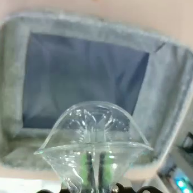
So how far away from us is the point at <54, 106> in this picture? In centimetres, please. About 33.6 cm.
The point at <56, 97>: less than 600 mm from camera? yes
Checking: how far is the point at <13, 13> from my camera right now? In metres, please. Estimated at 0.266 m.
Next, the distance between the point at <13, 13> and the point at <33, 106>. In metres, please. Approximately 0.152 m.
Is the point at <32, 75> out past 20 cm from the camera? yes
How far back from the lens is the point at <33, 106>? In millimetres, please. The camera is 325 mm from the point at <33, 106>.
